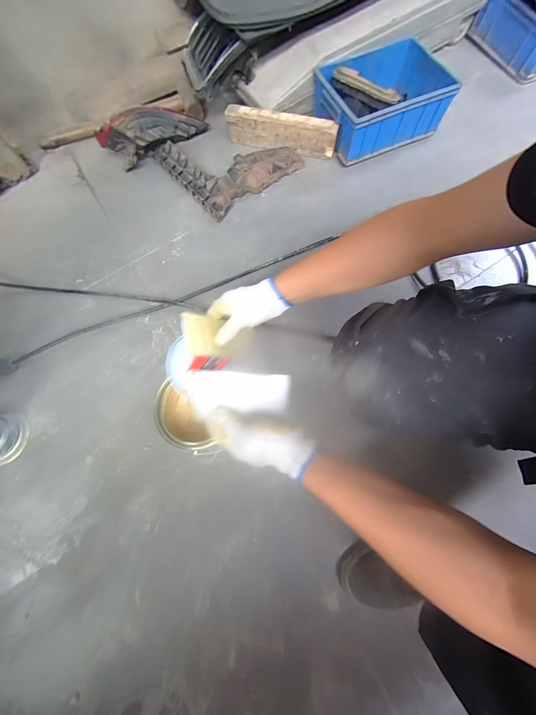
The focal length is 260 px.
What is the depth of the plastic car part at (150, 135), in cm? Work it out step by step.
Opposite edges: (124, 166), (207, 123)
True size ≈ 31.8 cm
Size in pixels = √((207 - 124)² + (166 - 123)²) = 93 px
Distance from the camera = focal length × true size / size in pixels = 260 × 31.8 / 93 = 88.9 cm
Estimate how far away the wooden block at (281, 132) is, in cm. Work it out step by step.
Opposite edges: (226, 122), (336, 140)
True size ≈ 36.9 cm
Size in pixels = √((336 - 226)² + (140 - 122)²) = 111 px
Distance from the camera = focal length × true size / size in pixels = 260 × 36.9 / 111 = 86.4 cm
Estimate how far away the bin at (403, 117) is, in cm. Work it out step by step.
Opposite edges: (312, 114), (443, 65)
True size ≈ 45.2 cm
Size in pixels = √((443 - 312)² + (114 - 65)²) = 140 px
Distance from the camera = focal length × true size / size in pixels = 260 × 45.2 / 140 = 83.9 cm
